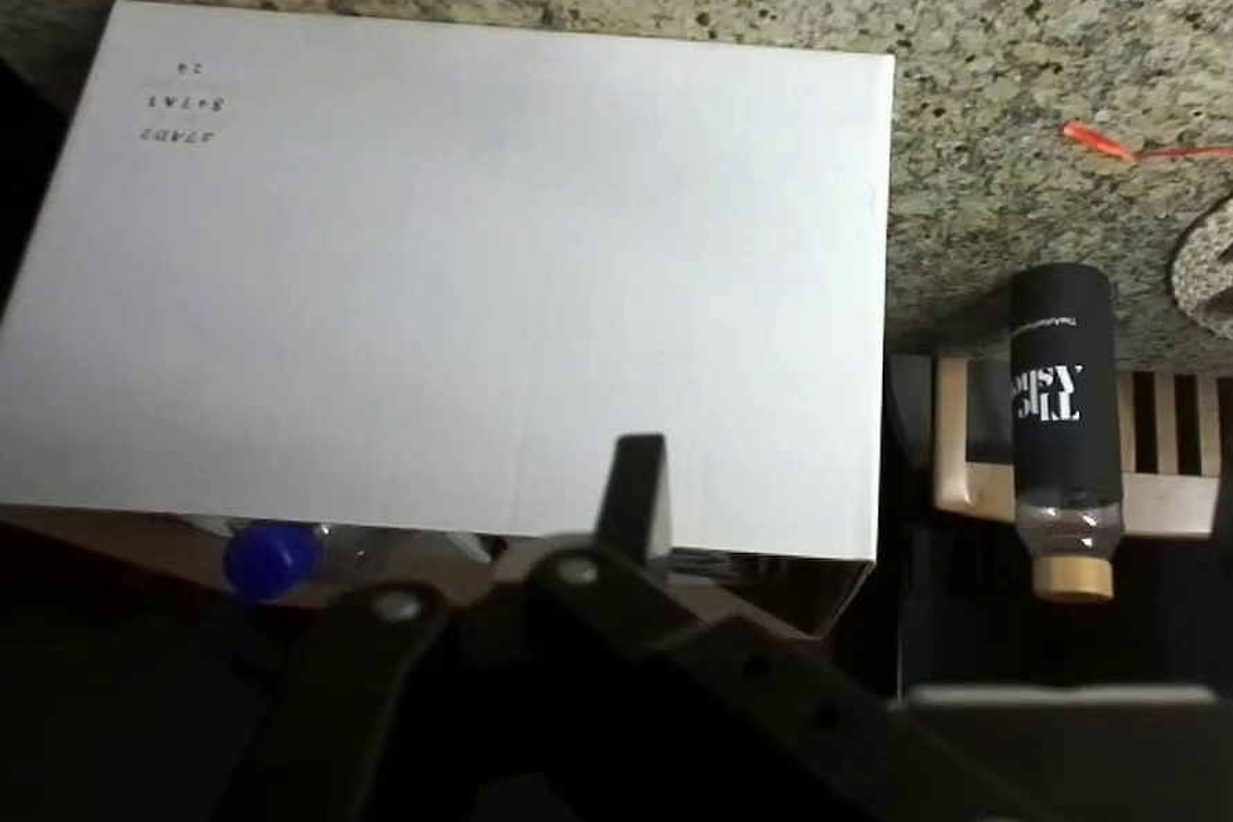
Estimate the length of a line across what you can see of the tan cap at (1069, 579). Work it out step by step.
Physical span ≈ 4.9 cm
Edges: (1032, 579), (1111, 579)
Span in the image = 1111 − 1032 = 79 px
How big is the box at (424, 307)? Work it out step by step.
Physical span ≈ 38.4 cm
Edges: (18, 278), (882, 340)
Span in the image = √((882 − 18)² + (340 − 278)²) = 866 px
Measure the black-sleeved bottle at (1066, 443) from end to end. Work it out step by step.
Physical span ≈ 23.5 cm
Edges: (1061, 263), (1071, 599)
Span in the image = √((1071 − 1061)² + (599 − 263)²) = 336 px
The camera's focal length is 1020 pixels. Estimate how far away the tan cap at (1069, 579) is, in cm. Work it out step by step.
Distance = focal length × physical span ÷ span in the image = 1020 × 4.9 ÷ 79 = 63.3 cm
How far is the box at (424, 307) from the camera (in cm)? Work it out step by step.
Distance = focal length × physical span ÷ span in the image = 1020 × 38.4 ÷ 866 = 45.2 cm
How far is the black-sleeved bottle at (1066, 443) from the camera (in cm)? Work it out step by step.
Distance = focal length × physical span ÷ span in the image = 1020 × 23.5 ÷ 336 = 71.3 cm
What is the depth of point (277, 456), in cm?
42.0
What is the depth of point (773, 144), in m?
0.489
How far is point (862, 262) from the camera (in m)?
0.467
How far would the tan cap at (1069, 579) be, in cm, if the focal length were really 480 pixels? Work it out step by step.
Distance = focal length × physical span ÷ span in the image = 480 × 4.9 ÷ 79 = 29.8 cm
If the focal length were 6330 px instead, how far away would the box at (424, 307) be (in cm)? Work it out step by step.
Distance = focal length × physical span ÷ span in the image = 6330 × 38.4 ÷ 866 = 280.7 cm
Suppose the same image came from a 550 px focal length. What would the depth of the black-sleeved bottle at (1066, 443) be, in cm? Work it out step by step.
Distance = focal length × physical span ÷ span in the image = 550 × 23.5 ÷ 336 = 38.5 cm
